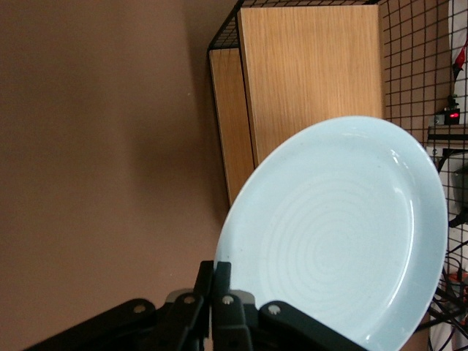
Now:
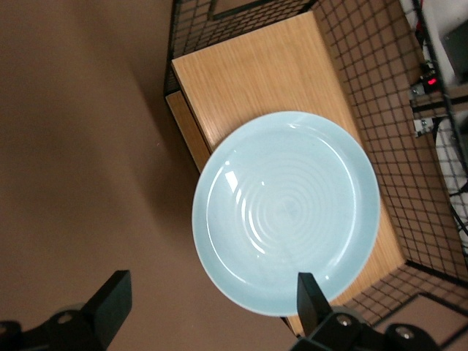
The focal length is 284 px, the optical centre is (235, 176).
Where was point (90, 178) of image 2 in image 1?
[115, 106]
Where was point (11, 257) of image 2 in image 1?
[20, 158]
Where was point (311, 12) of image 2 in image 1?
[376, 6]
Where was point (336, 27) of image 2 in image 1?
[395, 27]
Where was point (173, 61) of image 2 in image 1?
[242, 9]
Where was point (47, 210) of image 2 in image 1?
[67, 124]
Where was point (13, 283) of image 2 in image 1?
[16, 182]
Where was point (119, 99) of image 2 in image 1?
[164, 39]
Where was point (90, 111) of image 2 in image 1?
[134, 41]
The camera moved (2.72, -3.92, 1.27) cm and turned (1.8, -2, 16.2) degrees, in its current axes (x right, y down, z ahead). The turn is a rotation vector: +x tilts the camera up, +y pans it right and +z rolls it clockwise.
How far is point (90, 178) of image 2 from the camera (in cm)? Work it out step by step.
In image 1: (115, 106)
Lens distortion: small
Without the rotation = (115, 106) rotated by (-1.8, 2, -16.2) degrees = (114, 150)
Shift in y = 150 − 178 = -28 px
Pixels from centre = 150 − 176 = -26 px
Depth = (focal length × move down − pixels from centre × move ahead) / shift = (284 × (-3.92) − (-26) × 1.27) / (-28) = (-1113.28 − (-33.02)) / (-28) = -1080.26 / (-28) = 38.6 cm
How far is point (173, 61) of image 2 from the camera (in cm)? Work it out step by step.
In image 1: (242, 9)
Lens distortion: small
Without the rotation = (242, 9) rotated by (-1.8, 2, -16.2) degrees = (207, 24)
Shift in y = 24 − 61 = -37 px
Pixels from centre = 24 − 176 = -152 px
Depth = (focal length × move down − pixels from centre × move ahead) / shift = (284 × (-3.92) − (-152) × 1.27) / (-37) = (-1113.28 − (-193.04)) / (-37) = -920.24 / (-37) = 24.9 cm
